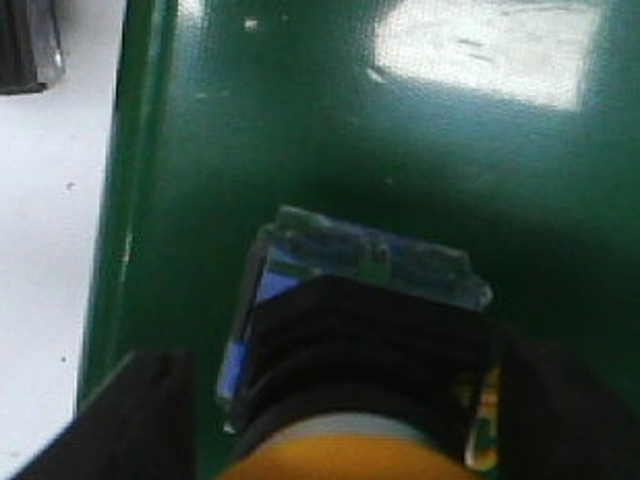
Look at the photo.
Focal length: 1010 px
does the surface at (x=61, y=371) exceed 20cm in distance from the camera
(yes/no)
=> Yes.
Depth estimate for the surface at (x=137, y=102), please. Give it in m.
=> 0.193m.
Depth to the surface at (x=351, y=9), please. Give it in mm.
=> 188mm.
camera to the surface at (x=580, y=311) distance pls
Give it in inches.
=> 7.9in.
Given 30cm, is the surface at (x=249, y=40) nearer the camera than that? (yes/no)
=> Yes.
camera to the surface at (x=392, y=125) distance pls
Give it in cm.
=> 19.3cm.
